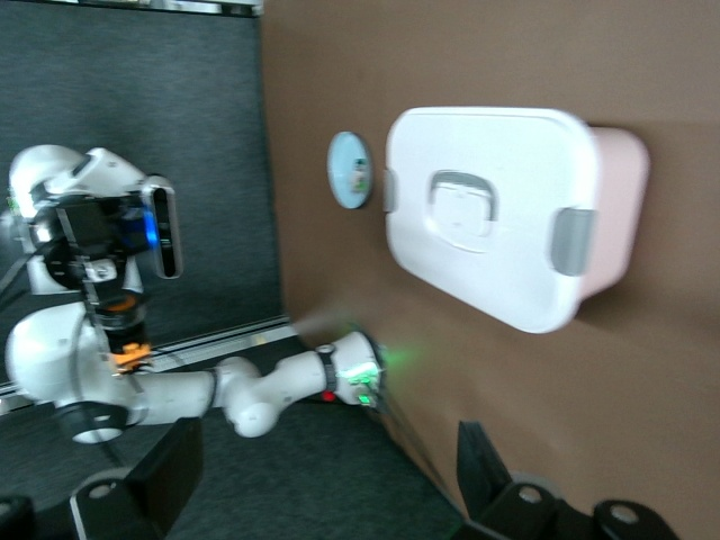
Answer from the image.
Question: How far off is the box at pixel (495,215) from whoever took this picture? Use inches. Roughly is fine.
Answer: approx. 19 inches

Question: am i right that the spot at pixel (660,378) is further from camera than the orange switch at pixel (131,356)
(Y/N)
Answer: Y

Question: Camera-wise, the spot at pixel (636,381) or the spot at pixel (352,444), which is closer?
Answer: the spot at pixel (636,381)

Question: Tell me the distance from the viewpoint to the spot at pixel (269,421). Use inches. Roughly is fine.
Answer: approx. 40 inches

